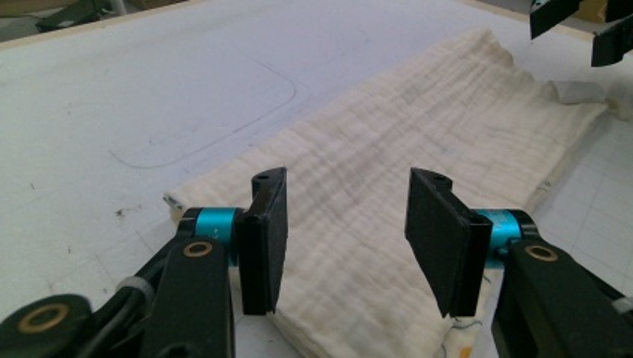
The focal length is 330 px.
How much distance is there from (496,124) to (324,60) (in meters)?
0.158

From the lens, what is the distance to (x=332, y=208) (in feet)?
0.593

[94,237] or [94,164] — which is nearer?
[94,237]

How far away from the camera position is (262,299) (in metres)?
0.074

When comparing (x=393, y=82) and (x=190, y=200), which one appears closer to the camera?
(x=190, y=200)

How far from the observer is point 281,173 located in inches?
3.78

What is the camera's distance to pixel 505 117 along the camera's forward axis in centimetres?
25.6

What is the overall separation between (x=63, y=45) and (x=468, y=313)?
1.243ft

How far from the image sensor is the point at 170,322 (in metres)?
0.050

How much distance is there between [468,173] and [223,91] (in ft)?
0.622

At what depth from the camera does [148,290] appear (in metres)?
0.065

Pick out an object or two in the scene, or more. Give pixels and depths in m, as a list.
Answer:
- cloth (418, 142): 0.226 m

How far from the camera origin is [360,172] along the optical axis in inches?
7.89

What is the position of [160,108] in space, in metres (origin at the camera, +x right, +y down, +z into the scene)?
(-0.114, -0.052, 0.236)

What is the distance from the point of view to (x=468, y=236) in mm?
70

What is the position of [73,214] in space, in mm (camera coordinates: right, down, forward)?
(-126, 18, 167)

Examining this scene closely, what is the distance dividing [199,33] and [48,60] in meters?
0.131

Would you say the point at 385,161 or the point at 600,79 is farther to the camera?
the point at 600,79
